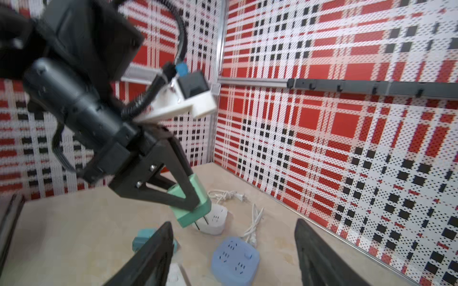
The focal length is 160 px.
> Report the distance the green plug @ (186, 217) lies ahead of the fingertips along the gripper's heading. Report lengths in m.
0.070m
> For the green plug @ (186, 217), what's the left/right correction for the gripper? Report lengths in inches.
left: 2.0in
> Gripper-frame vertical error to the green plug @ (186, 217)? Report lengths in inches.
down: 2.9in
